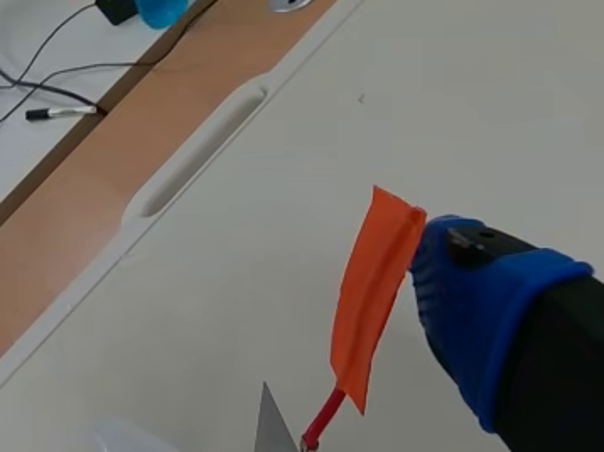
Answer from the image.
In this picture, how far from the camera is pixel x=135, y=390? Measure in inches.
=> ~12.2 inches
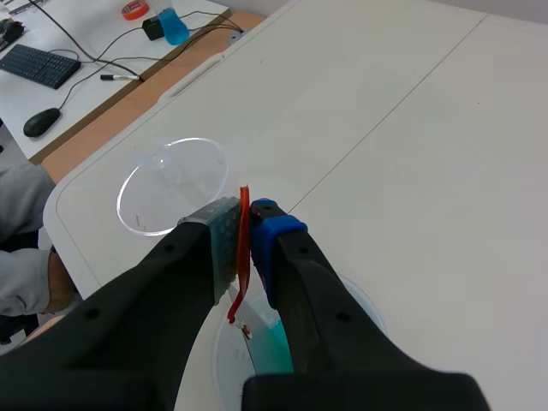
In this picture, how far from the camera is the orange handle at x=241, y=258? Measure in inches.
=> ~4.9 inches
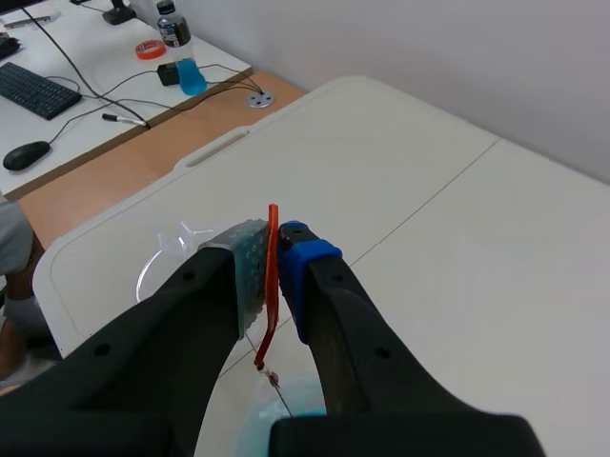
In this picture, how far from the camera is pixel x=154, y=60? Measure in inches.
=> ~45.1 inches
